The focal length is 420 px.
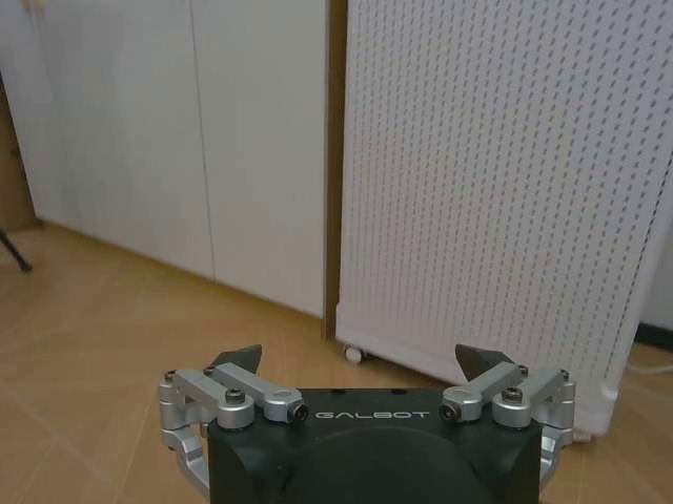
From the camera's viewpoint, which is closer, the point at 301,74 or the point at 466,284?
the point at 466,284

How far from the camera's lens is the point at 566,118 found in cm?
59.0

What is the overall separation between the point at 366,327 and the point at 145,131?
0.844 meters

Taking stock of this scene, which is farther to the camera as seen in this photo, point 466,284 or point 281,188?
point 281,188

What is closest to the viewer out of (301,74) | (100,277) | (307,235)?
(301,74)

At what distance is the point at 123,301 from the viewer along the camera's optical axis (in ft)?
3.966

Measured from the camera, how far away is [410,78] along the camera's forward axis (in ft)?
2.298

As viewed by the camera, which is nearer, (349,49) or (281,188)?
(349,49)

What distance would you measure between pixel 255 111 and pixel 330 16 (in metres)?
0.267

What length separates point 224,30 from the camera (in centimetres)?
92.3

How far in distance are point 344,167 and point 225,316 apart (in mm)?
558

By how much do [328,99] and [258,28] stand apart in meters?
0.230

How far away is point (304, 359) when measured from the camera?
0.967 m

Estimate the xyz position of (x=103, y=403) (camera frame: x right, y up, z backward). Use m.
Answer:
(-0.470, -0.290, -0.822)

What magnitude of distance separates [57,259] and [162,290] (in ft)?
1.813

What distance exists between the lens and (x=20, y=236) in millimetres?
1720

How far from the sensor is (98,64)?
1211 millimetres

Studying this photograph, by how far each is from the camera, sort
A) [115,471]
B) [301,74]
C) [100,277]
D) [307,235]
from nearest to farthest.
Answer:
[115,471] → [301,74] → [307,235] → [100,277]

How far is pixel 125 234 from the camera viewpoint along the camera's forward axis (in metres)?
1.395

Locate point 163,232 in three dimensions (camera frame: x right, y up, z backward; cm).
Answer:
(-53.6, 8.2, -126.3)

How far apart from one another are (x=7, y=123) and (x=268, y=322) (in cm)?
153.0

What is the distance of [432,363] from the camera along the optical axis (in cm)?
83.4

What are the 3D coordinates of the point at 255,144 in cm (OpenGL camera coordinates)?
(-19.5, 26.9, -96.4)
